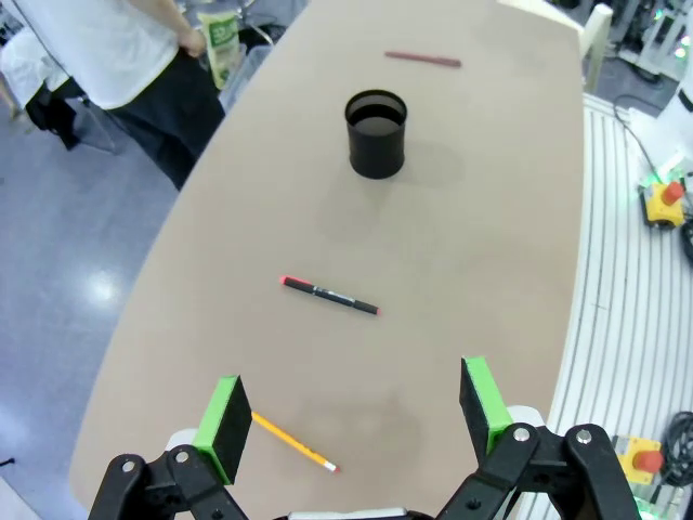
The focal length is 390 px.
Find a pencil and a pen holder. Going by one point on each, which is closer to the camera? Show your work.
Pencil: at (316, 455), depth ≈ 43.3 cm
Pen holder: at (376, 113), depth ≈ 52.4 cm
Comparison: 43.3 < 52.4
Closer: pencil
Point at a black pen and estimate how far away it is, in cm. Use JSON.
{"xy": [292, 282], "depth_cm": 50.7}
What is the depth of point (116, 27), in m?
0.689
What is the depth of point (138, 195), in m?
1.769
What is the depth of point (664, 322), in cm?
57.3
